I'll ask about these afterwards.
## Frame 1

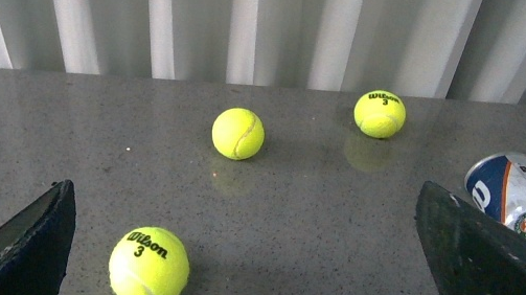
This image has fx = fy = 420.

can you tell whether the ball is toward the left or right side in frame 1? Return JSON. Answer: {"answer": "left"}
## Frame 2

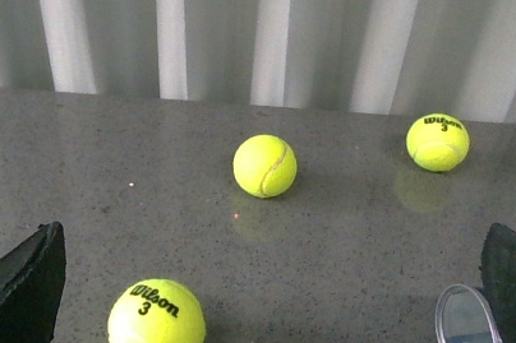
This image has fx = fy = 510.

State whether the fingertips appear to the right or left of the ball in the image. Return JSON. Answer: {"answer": "right"}
